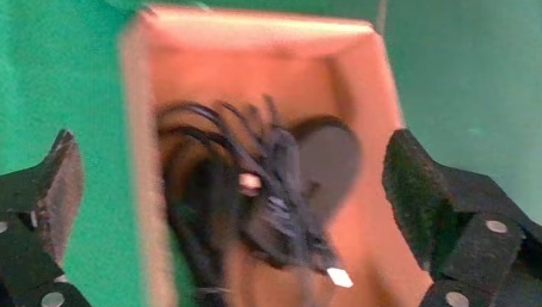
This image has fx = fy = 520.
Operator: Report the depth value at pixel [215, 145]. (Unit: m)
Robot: 0.350m
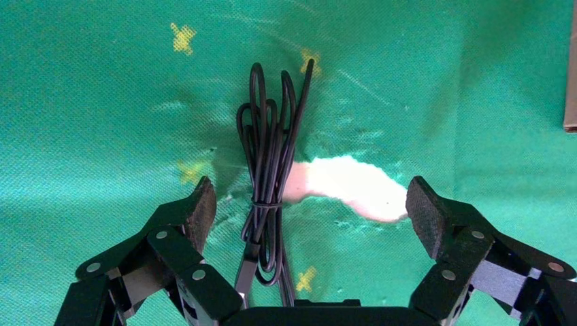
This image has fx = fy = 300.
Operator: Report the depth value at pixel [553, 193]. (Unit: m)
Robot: 0.205m
